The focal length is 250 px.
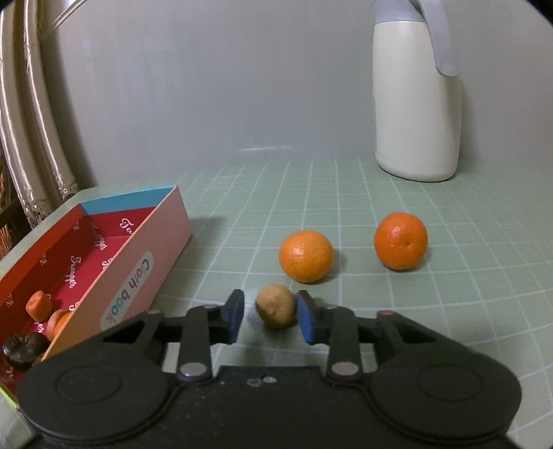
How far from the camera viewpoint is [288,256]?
17.5cm

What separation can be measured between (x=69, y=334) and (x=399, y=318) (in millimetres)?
163

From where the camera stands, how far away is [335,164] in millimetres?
373

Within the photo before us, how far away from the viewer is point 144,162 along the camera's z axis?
0.532m

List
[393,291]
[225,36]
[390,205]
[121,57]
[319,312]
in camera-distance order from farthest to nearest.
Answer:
[121,57] > [225,36] > [390,205] > [393,291] > [319,312]

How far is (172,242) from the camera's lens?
0.227m

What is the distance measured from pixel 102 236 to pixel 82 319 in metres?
0.219

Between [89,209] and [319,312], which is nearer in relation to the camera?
[319,312]

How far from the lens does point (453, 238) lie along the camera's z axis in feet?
0.639

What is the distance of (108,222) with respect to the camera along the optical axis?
0.280 metres

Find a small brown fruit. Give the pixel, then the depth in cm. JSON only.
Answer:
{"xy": [275, 310], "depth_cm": 14.6}

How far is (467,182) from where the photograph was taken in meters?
0.274

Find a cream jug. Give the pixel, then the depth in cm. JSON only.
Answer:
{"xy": [416, 97], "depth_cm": 22.9}

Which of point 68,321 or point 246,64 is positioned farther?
point 246,64

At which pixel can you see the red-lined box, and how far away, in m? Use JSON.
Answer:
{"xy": [145, 256], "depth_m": 0.184}

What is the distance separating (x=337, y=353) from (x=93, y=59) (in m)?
0.720

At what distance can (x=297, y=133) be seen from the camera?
423 millimetres

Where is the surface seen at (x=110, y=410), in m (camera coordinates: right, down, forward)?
(-0.033, 0.036, 0.037)

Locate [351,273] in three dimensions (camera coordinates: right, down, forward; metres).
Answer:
(0.062, 0.029, 0.187)

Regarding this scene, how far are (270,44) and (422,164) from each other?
304 millimetres
